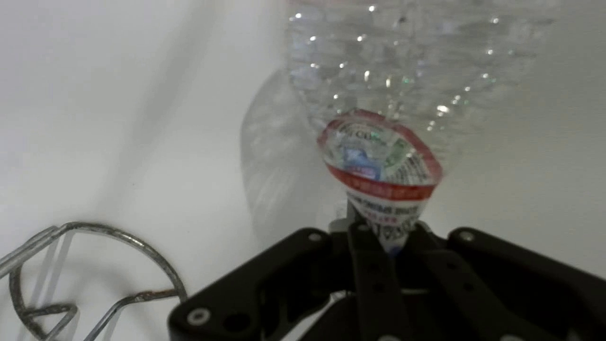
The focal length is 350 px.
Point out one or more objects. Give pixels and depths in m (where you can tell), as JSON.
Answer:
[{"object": "wire stand", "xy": [142, 246]}, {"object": "label", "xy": [386, 189], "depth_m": 0.129}]

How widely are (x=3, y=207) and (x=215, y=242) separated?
0.14 metres

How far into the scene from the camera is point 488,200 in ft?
0.68

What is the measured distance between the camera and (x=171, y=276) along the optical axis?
9.31 inches

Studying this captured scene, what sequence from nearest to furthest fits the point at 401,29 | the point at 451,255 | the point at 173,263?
1. the point at 451,255
2. the point at 401,29
3. the point at 173,263

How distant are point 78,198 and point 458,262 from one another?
224 millimetres

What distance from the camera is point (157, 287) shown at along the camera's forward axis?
0.24 meters

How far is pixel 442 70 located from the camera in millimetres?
178

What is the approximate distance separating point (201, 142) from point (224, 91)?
34 millimetres

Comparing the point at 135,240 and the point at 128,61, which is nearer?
the point at 128,61

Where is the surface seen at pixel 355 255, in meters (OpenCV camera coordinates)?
(0.015, 0.025, 0.103)

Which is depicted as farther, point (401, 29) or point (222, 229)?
point (222, 229)

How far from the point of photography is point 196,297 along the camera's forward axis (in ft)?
0.30

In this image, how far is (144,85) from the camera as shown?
7.69 inches

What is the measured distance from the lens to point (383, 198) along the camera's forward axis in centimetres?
12.9

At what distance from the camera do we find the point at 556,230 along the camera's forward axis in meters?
0.21

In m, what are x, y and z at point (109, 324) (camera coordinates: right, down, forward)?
(-0.143, 0.112, 0.254)

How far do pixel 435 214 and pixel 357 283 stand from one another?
0.460 feet
